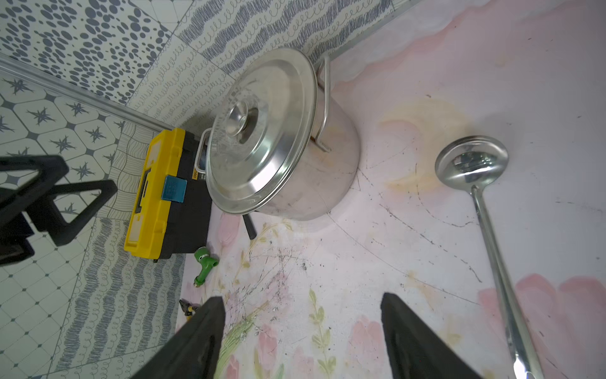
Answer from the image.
Check which of the point at 108,271 and the point at 506,151 is farther from the camera. Format: JSON
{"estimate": "point at 108,271"}
What is the distance between the camera and the point at 364,230? In cm, please. Format: JSON
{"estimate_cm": 36.2}
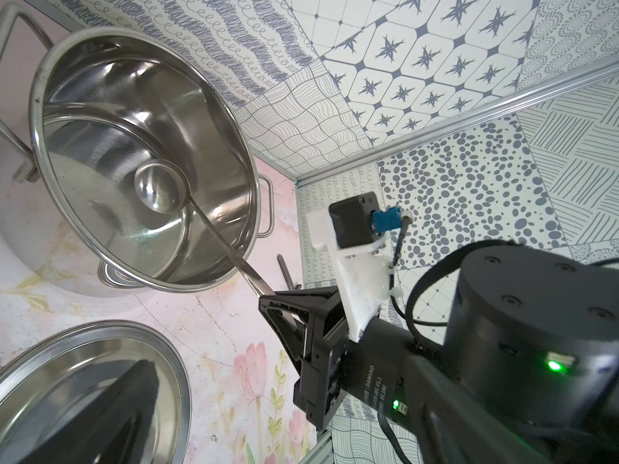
Check which of the point at 585,260 and the point at 465,33 is farther from the camera. Format: JSON
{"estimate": "point at 585,260"}
What is the distance between the camera and the point at 541,340? In cm, please. Format: JSON
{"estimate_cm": 11.2}
